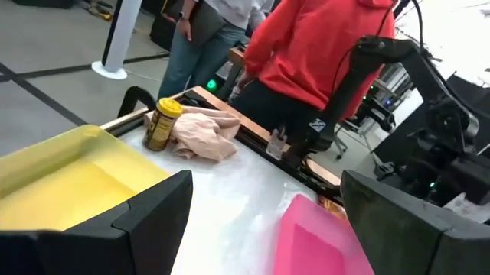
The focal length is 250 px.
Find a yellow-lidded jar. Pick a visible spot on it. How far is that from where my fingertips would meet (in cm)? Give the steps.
Where the fingertips would meet: at (269, 182), depth ≈ 11.0 cm
Yellow-lidded jar: at (167, 113), depth ≈ 47.1 cm
Ahead = object depth - fingertip depth = 47.1 - 11.0 = 36.1 cm
Right of the fingertips ≈ -16.1 cm
Down from the fingertips ≈ -6.9 cm
Total distance = √(ahead² + right² + down²) = √(36.1² + (-16.1)² + (-6.9)²) = 40.1 cm
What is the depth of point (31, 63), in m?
1.832
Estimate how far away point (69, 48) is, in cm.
223.3
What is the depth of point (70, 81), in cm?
189.5
